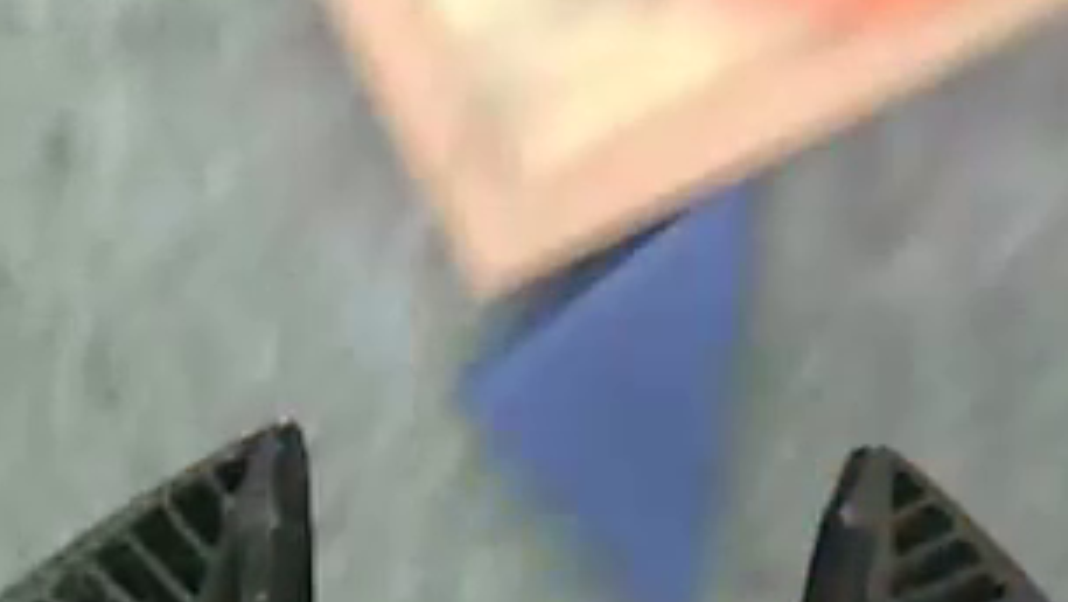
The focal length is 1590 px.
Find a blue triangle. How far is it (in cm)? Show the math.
Location: (600, 400)
Edges: (466, 388), (726, 421)
Apparent span = √((726 − 466)² + (421 − 388)²) = 262 px
Actual span ≈ 3.5 cm
Distance from the camera = focal length × actual span / apparent span = 1590 × 3.5 / 262 = 21.2 cm
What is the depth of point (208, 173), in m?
0.201
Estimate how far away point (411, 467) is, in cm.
21.1
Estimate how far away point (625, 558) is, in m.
0.208
